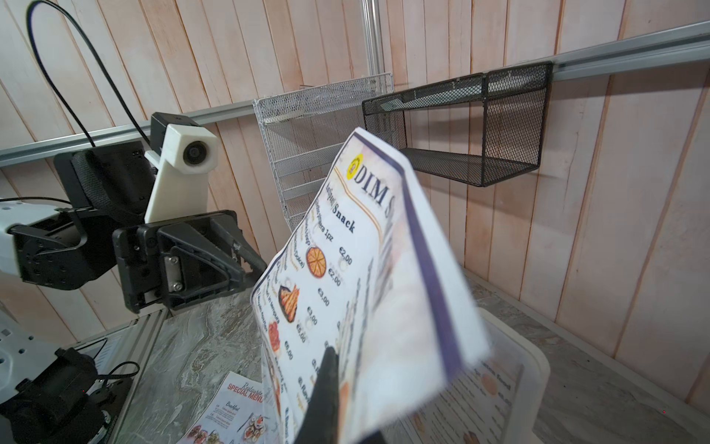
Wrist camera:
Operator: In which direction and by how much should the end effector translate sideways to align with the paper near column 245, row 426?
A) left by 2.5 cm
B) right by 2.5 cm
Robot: A
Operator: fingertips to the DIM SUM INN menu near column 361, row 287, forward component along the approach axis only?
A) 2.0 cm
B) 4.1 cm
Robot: A
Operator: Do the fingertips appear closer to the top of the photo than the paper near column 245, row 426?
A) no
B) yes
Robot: B
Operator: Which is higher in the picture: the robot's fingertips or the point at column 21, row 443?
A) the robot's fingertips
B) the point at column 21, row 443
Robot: A
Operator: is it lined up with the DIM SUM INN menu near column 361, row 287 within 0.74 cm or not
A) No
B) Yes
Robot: A
